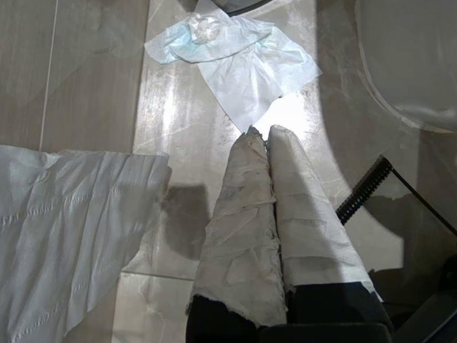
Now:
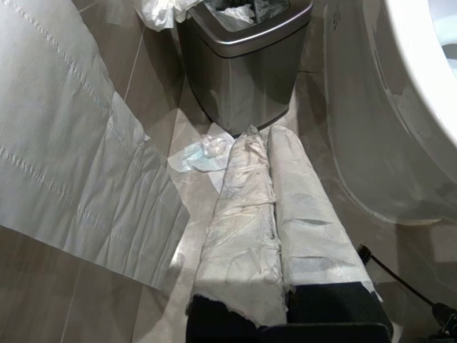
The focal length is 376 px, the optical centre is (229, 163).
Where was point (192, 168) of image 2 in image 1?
[177, 58]
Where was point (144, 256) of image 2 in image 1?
[100, 271]
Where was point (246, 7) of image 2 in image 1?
out of view
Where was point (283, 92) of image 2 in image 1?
out of view
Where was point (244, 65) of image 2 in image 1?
out of view
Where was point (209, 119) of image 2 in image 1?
out of view
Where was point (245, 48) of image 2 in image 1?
out of view
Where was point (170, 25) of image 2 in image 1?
out of view
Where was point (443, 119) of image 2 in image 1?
out of view
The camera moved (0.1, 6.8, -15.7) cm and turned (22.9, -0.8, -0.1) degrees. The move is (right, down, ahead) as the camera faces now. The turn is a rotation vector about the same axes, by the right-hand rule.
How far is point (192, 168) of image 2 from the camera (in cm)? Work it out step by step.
Same point in image 1: (177, 58)
Lens distortion: small
Corrected for the turn = (177, 58) rotated by (-22.9, 0.8, 0.1) degrees = (184, 211)
Shift in y = 211 − 168 = 43 px
Pixels from centre = 211 − 163 = 48 px
Depth = (focal length × move down − pixels from centre × move ahead) ÷ shift = (376 × 6.8 − 48 × (-15.7)) ÷ 43 = (2556.8 − (-753.6)) ÷ 43 = 3310.4 ÷ 43 = 77.0 cm
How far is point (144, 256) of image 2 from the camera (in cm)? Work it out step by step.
Same point in image 1: (100, 271)
Lens distortion: small
Corrected for the turn = (100, 271) rotated by (-22.9, 0.8, 0.1) degrees = (76, 465)
Shift in y = 465 − 256 = 209 px
Pixels from centre = 465 − 163 = 302 px
Depth = (focal length × move down − pixels from centre × move ahead) ÷ shift = (376 × 6.8 − 302 × (-15.7)) ÷ 209 = (2556.8 − (-4741.4)) ÷ 209 = 7298.2 ÷ 209 = 34.9 cm
